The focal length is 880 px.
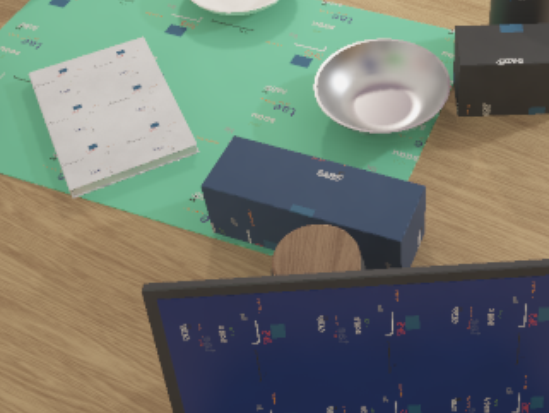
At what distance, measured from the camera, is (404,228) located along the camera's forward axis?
780 millimetres

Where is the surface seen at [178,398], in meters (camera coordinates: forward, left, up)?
(0.692, 0.070, -0.143)

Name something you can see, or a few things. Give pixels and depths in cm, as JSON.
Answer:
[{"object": "box", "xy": [512, 69], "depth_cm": 89.5}, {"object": "book", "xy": [112, 117], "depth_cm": 99.8}]

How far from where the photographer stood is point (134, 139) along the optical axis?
97.2 centimetres

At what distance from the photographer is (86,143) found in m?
0.977

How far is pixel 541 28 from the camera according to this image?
36.21 inches

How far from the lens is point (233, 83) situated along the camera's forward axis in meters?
1.031

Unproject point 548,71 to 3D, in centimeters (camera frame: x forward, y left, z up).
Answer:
(89.4, -28.6, 14.2)

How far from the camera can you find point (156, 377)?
0.806 metres

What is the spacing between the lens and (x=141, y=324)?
84.3 cm

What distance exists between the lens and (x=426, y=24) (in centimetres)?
105.9
